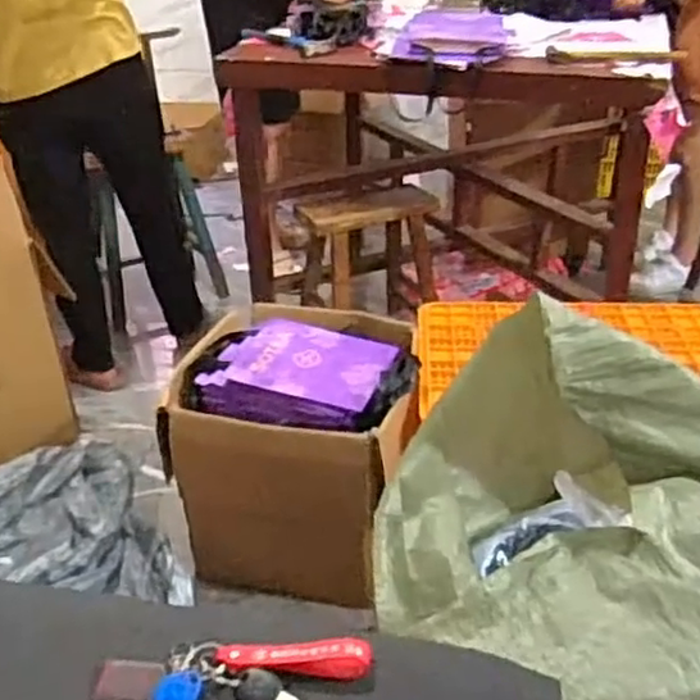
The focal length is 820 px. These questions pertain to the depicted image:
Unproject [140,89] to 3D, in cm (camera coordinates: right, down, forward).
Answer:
(-51.5, -64.1, 203.7)

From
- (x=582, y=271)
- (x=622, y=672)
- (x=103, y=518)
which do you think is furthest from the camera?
(x=582, y=271)

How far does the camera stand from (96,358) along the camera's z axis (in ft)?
7.627

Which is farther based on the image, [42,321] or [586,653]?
[42,321]

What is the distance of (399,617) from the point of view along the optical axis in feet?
2.982

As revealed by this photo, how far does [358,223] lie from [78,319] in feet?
2.790

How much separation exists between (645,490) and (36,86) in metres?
1.602

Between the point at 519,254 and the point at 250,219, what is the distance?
775 millimetres

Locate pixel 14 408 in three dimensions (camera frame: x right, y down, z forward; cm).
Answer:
(-74.6, 13.0, 183.7)

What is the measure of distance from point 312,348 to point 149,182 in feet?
3.072

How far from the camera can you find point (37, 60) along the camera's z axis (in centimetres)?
183.8

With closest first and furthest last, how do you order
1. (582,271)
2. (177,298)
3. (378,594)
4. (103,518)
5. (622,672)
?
(622,672), (378,594), (103,518), (177,298), (582,271)

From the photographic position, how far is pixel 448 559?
89.9 centimetres

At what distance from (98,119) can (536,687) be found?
72.76 inches

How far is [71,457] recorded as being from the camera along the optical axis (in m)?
1.892

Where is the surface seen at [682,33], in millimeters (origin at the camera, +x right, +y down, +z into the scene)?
(911, -865, 2251)

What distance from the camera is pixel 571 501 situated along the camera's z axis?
1001 millimetres

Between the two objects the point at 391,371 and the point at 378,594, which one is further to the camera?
the point at 391,371

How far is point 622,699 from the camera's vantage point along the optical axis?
756 mm

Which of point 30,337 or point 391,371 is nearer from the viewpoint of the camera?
point 391,371

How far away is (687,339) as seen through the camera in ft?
5.306

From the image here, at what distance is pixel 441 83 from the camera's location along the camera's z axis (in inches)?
67.98

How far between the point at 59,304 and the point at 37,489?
1.847ft
